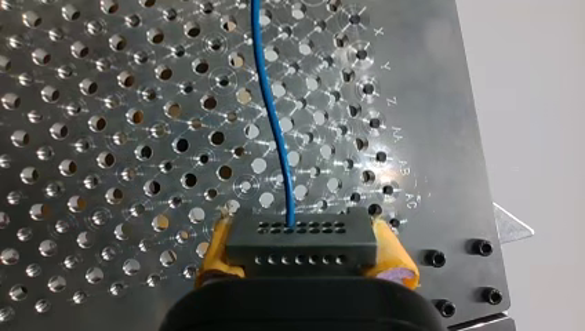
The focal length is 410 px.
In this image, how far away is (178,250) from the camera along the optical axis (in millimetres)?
231

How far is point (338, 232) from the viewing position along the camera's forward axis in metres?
0.11

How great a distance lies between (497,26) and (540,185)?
4.12 inches

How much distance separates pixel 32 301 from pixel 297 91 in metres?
0.18

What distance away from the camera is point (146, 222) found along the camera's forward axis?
22.9cm

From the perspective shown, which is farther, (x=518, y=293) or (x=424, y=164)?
(x=518, y=293)

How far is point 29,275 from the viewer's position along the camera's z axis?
0.22 m

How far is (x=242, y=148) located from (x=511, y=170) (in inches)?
6.77

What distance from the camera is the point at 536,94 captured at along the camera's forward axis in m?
0.27

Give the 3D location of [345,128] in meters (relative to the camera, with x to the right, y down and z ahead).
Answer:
(0.030, -0.028, 0.239)

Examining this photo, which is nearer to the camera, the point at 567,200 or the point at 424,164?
the point at 424,164

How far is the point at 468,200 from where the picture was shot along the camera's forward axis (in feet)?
0.81

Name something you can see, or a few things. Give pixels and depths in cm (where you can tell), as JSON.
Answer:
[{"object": "cable", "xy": [276, 130]}, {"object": "connector", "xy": [302, 242], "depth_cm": 10.8}]

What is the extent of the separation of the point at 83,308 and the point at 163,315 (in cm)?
4.3

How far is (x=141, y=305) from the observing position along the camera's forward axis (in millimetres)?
230

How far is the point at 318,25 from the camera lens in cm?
23.5

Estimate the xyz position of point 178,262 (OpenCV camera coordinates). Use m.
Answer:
(-0.064, 0.048, 0.231)
